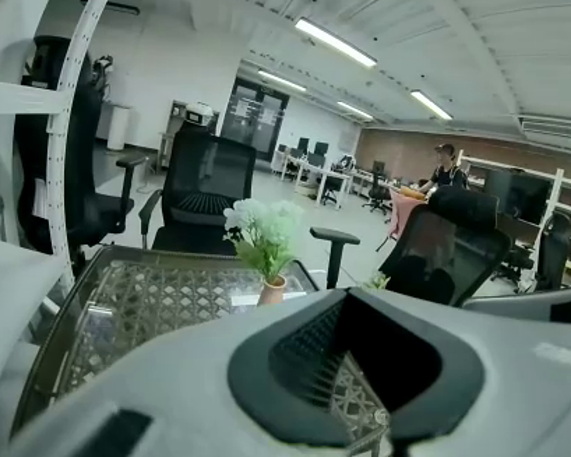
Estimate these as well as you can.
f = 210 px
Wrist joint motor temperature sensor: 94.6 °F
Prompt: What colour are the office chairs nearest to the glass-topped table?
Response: Black

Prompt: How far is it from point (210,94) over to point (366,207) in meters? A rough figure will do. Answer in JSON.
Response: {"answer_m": 4.1}

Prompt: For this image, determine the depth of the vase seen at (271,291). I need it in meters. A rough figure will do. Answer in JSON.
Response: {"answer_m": 0.4}

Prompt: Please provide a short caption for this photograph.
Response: Office with chairs and a flower-topped table

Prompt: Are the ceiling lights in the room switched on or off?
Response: The ceiling lights are switched on.

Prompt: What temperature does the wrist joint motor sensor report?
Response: The wrist joint motor sensor reports a temperature of 94.6 °F.

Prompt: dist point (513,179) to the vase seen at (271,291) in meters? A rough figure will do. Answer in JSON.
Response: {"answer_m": 4.3}

